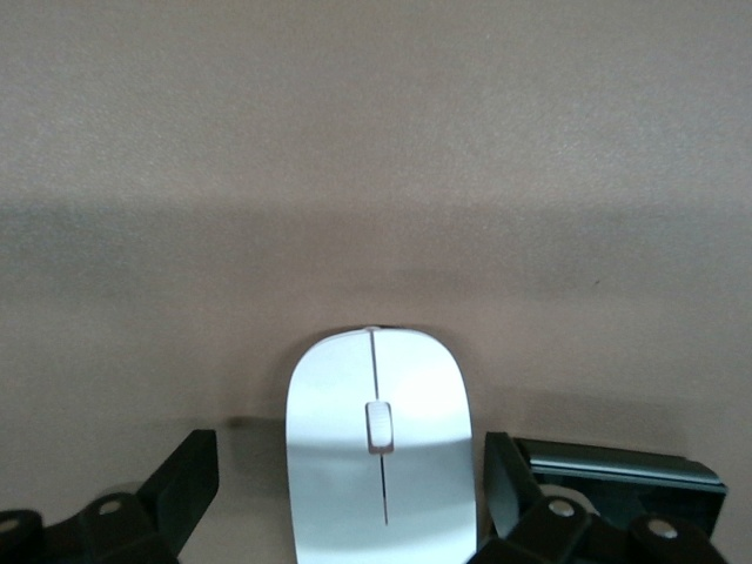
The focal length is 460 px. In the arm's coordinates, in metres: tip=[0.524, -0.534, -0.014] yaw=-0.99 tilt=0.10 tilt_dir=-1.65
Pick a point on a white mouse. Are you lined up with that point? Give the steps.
White mouse: pixel (378, 451)
Spot straight below the gripper: (351, 459)
Offset right in the picture ≈ 0.008 m
Offset up in the picture ≈ 0.018 m
Picture right, in the arm's axes = (cos(yaw), sin(yaw)) = (cos(-0.99), sin(-0.99)) = (0.549, -0.836)
Picture up, in the arm's axes = (-sin(yaw), cos(yaw)) = (0.836, 0.549)
Move = offset right × picture right + offset up × picture up = 0.008 × (0.549, -0.836) + 0.018 × (0.836, 0.549) = (0.019, 0.003) m
Target = tip + move = (0.524, -0.534) + (0.019, 0.003) = (0.543, -0.531) m
Distance to move = √(0.019² + 0.003²) = 0.019 m
Lined up (within 0.02 m)? 0.019 < 0.02, so yes
